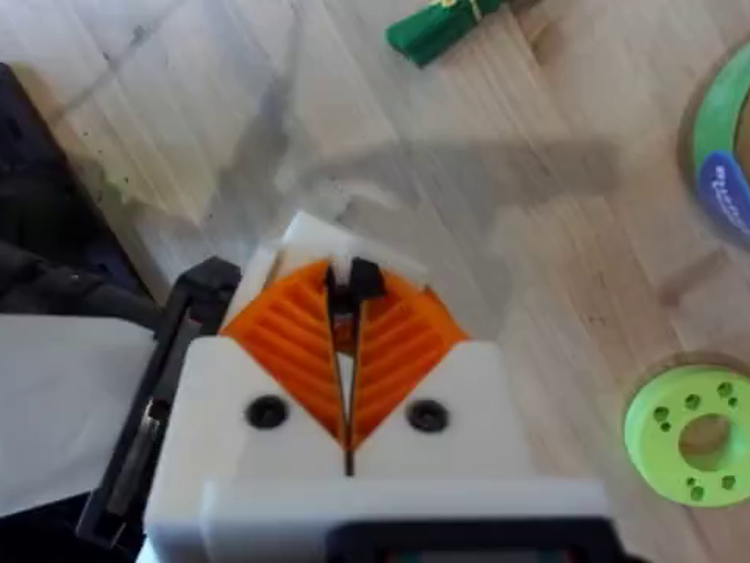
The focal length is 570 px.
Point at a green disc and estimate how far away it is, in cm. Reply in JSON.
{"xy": [711, 477], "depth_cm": 35.2}
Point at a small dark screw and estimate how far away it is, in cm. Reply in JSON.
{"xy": [267, 413], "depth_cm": 13.9}
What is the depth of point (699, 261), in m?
0.354
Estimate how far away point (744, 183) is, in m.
0.264
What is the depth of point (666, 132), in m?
0.346
